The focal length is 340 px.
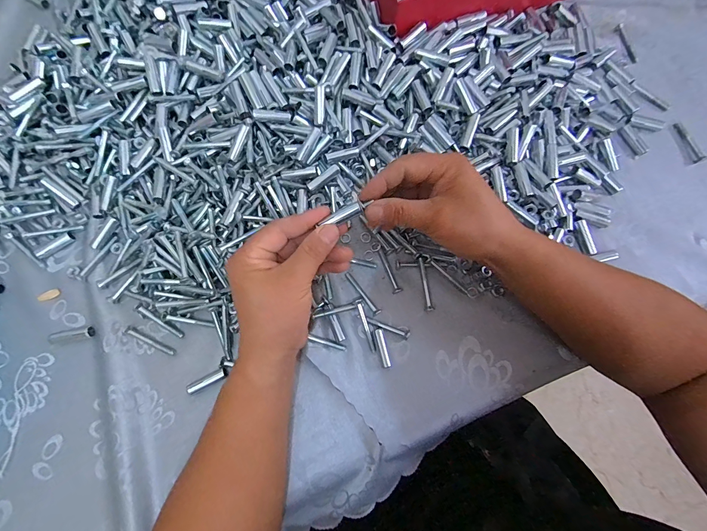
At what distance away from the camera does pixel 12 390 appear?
338 mm

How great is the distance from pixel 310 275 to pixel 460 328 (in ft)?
0.586

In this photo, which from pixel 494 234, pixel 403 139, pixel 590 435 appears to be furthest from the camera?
pixel 590 435

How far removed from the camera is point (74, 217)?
375 mm

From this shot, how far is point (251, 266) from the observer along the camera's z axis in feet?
0.867

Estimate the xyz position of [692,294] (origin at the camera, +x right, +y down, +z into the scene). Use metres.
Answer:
(0.370, 0.031, 0.366)

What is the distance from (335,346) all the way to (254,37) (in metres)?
0.373

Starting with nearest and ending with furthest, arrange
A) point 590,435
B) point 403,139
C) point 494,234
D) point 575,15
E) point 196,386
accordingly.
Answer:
point 494,234
point 196,386
point 403,139
point 575,15
point 590,435

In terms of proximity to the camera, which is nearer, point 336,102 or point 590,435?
point 336,102

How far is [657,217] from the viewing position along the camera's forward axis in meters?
0.382

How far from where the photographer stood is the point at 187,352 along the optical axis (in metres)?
0.347

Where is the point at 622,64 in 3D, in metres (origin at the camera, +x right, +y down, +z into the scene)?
(0.340, -0.254, 0.425)

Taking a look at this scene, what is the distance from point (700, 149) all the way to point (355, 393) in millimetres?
489

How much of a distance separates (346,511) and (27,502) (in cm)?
30.0

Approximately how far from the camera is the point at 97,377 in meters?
0.339

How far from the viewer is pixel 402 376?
34.2 cm

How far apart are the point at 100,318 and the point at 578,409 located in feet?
4.078

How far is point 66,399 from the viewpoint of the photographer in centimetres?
33.7

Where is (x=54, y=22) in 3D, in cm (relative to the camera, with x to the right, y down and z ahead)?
(-38.1, -31.0, 42.9)

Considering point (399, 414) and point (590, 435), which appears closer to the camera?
point (399, 414)

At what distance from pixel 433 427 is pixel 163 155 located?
403 millimetres

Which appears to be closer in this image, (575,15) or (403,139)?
(403,139)

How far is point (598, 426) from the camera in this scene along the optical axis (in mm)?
1010
